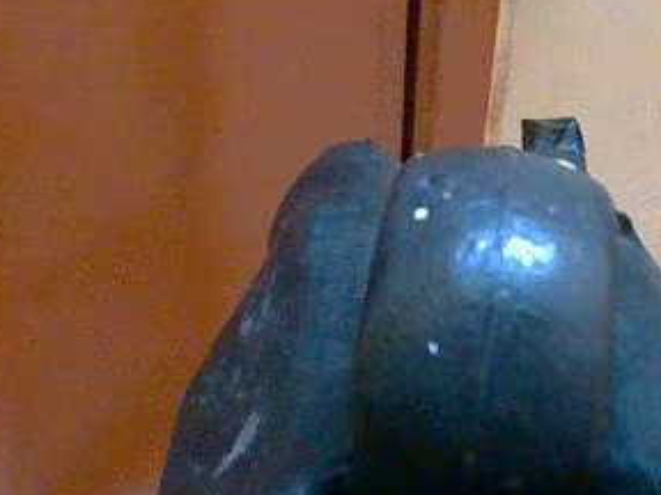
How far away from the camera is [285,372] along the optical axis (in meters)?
0.065

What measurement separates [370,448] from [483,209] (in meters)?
0.017

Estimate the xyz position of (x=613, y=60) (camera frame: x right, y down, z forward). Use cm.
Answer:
(14.6, -9.6, 46.5)

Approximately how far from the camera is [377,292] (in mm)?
62

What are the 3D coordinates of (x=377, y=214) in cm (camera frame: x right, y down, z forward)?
(0.4, -0.3, 7.0)

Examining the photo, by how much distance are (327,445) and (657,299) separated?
28 millimetres

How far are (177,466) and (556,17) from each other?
0.418 meters

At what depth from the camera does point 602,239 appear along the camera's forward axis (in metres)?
0.065

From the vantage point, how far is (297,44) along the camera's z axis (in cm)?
45.0

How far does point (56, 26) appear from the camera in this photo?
432 mm

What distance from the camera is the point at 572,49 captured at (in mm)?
459

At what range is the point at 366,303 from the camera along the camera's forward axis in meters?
0.064

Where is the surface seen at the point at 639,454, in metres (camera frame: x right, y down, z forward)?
(0.020, 0.013, 0.060)

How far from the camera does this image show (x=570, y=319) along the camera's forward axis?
0.059 metres

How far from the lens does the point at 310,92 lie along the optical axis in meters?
0.469

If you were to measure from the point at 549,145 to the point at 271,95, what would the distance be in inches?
15.31

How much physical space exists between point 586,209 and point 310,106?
41.6 cm
